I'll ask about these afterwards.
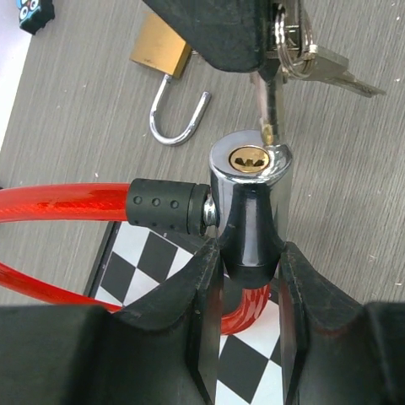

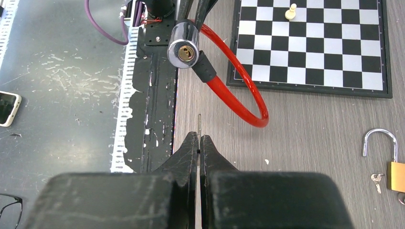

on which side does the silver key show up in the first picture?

Right

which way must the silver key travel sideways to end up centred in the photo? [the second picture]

Left

